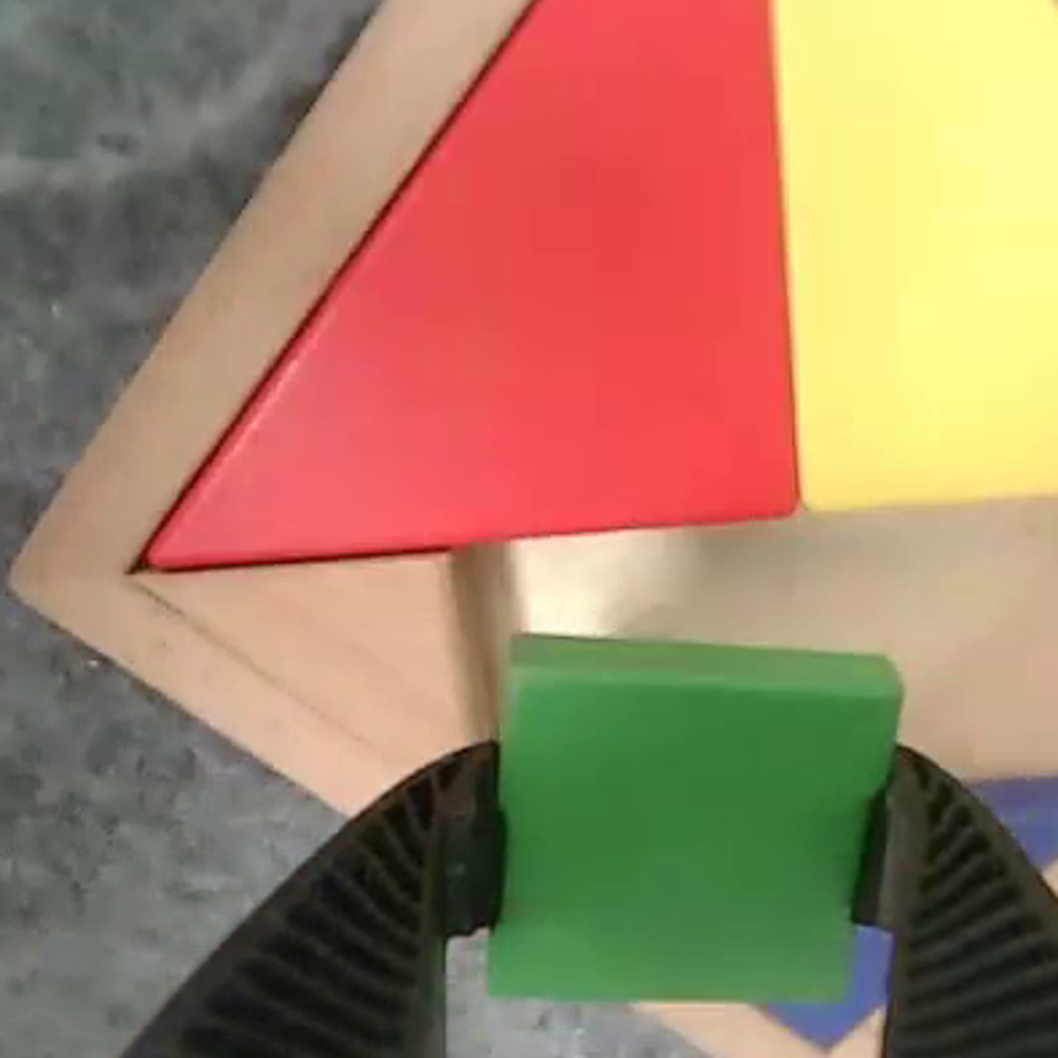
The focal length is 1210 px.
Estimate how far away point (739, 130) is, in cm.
12.0
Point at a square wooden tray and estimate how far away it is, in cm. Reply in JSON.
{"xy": [229, 656], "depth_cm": 14.5}
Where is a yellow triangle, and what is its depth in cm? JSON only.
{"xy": [1032, 251], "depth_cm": 12.4}
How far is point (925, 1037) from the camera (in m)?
0.09
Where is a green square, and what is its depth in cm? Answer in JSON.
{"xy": [683, 761], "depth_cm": 11.5}
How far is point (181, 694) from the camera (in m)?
0.15
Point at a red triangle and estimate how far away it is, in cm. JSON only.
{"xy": [551, 328], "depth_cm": 12.8}
